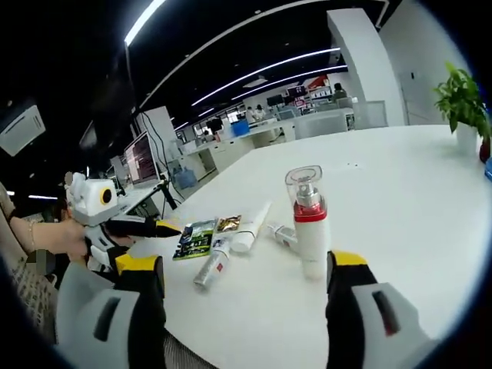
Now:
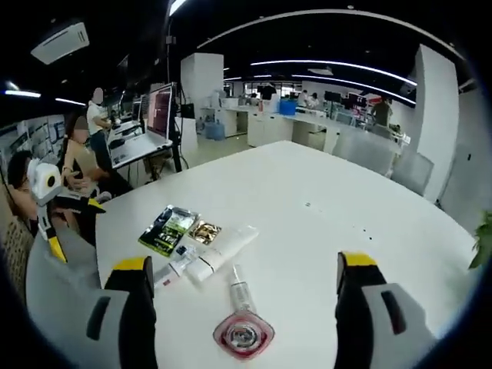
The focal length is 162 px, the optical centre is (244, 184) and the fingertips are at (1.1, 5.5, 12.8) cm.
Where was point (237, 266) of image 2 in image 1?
[270, 222]
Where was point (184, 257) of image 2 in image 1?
[224, 242]
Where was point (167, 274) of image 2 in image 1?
[216, 258]
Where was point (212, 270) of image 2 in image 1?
[253, 235]
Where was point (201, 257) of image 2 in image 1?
[237, 232]
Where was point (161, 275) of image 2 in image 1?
[212, 261]
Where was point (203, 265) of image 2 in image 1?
[244, 235]
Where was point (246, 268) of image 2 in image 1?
[277, 220]
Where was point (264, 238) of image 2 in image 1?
[278, 202]
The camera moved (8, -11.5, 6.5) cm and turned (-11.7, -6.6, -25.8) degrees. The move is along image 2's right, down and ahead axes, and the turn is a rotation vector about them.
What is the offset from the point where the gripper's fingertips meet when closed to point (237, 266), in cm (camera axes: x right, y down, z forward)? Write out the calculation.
Match in image 1: (270, 222)
Lens distortion: too large to triangulate
Depth ≈ 27.6 cm
Right of the camera ≈ -1.4 cm
Down from the camera ≈ 15.5 cm
From the fingertips = (right, down, depth) − fingertips = (-1.4, 15.5, 27.6) − (1.1, 5.5, 12.8) = (-2.5, 10.0, 14.8) cm
If I closed now, would that point be between the fingertips? no
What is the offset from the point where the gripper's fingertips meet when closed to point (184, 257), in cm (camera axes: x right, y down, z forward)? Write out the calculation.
Match in image 1: (224, 242)
Lens distortion: too large to triangulate
Depth ≈ 28.4 cm
Right of the camera ≈ -11.9 cm
Down from the camera ≈ 14.8 cm
From the fingertips = (right, down, depth) − fingertips = (-11.9, 14.8, 28.4) − (1.1, 5.5, 12.8) = (-13.0, 9.3, 15.6) cm
If I closed now, would that point be between the fingertips? no
